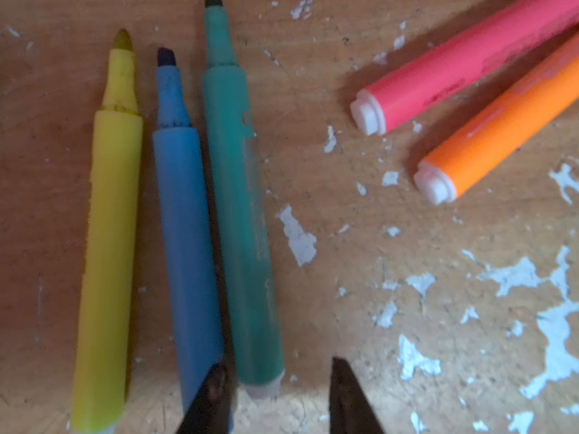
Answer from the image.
In this shot, the vertical image direction of the yellow pen located at x=100, y=367 with respect to the green pen located at x=227, y=107 is down.
The way the blue pen located at x=177, y=141 must go, vertically in the frame, to land at the yellow pen located at x=100, y=367 is down.
Direction to move the gripper sideways, toward the green pen located at x=227, y=107: left.
To place the green pen located at x=227, y=107 at the yellow pen located at x=100, y=367, the robot would have to move it horizontally to the left in the image.
